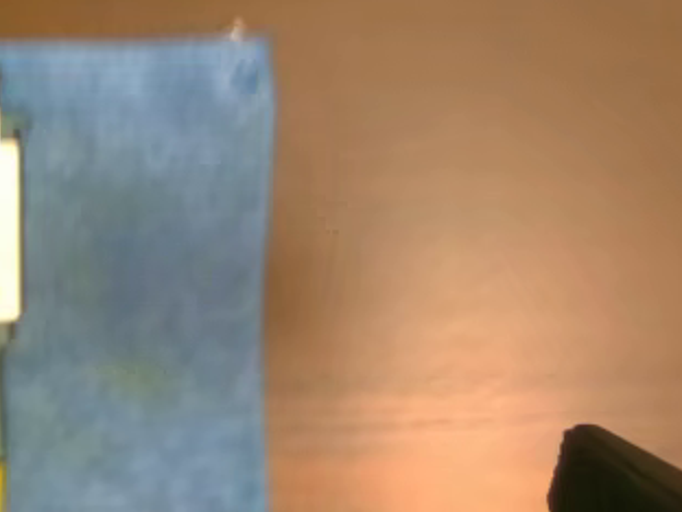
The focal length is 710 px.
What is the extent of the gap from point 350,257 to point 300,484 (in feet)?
0.426

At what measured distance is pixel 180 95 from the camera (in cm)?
38.3

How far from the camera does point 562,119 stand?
41.0 cm

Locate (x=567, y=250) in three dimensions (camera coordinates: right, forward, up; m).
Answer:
(0.119, 0.415, 0.004)

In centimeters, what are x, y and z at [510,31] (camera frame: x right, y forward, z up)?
(9.1, 40.4, 12.3)

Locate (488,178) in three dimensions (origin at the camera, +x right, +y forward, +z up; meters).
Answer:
(0.078, 0.408, 0.043)

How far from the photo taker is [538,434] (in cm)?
41.9

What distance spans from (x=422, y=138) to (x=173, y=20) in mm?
154

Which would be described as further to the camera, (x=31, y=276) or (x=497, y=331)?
(x=497, y=331)

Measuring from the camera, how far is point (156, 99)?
38.2cm

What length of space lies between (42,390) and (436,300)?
0.227 m

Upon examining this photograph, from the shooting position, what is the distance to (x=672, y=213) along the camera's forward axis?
419mm

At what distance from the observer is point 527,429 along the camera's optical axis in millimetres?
418

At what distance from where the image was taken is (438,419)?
413mm

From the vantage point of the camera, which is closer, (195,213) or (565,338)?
(195,213)

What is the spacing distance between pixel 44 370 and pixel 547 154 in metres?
0.304

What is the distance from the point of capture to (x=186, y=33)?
38.4 centimetres

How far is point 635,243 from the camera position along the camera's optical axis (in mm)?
418

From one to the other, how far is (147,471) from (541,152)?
0.281m

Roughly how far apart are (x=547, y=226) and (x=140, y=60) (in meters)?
0.242

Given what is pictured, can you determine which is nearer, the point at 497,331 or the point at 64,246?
the point at 64,246
